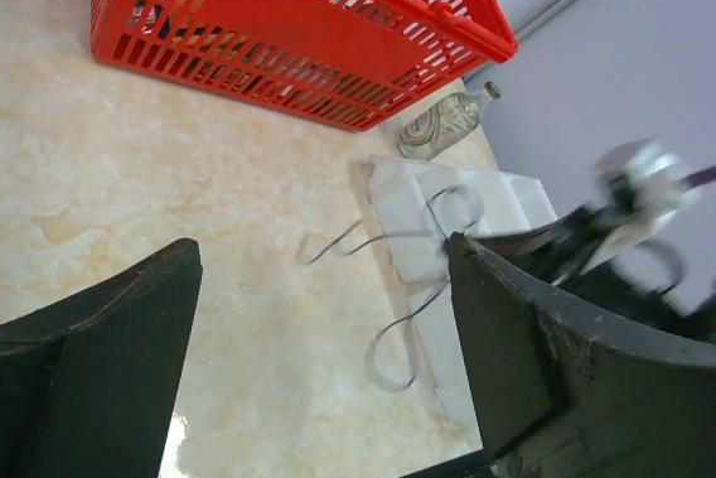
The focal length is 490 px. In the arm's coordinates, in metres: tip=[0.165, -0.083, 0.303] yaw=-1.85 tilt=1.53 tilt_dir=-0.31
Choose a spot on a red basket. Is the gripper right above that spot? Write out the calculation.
Red basket: pixel (266, 19)
Going straight down, the gripper lands at: (69, 418)
Error right in the picture ≈ 0.042 m
Error up in the picture ≈ 0.331 m
Picture right, in the arm's axes = (cos(yaw), sin(yaw)) = (cos(-1.85), sin(-1.85)) = (-0.276, -0.961)
Picture up, in the arm's axes = (-sin(yaw), cos(yaw)) = (0.961, -0.276)
Move = error right × picture right + error up × picture up = 0.042 × (-0.276, -0.961) + 0.331 × (0.961, -0.276) = (0.306, -0.132) m
New position = tip + move = (0.165, -0.083) + (0.306, -0.132) = (0.471, -0.215) m
Distance to move = √(0.306² + (-0.132)²) = 0.333 m
Lined up (within 0.02 m)? 0.333 ≥ 0.02, so no
